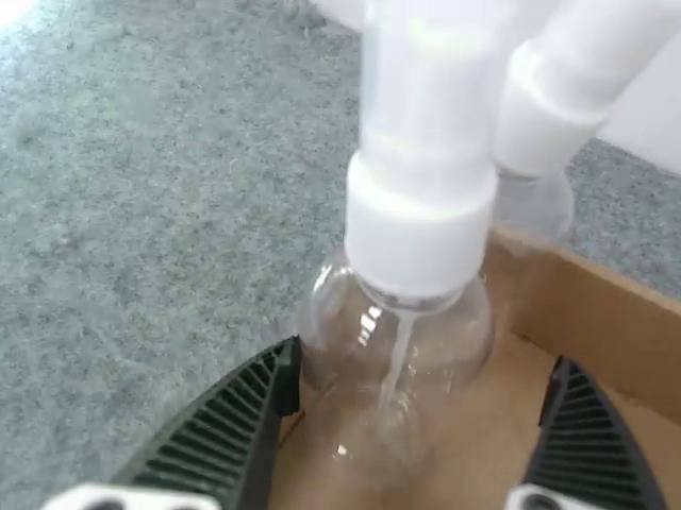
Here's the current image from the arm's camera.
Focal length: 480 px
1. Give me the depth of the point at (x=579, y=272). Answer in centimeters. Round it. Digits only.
16
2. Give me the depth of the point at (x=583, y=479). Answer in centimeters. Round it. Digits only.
8
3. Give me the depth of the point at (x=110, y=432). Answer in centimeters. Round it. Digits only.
17
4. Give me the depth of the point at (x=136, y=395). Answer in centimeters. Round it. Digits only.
18
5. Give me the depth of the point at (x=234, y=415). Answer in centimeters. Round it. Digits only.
10
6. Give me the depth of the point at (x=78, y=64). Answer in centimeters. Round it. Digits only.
31
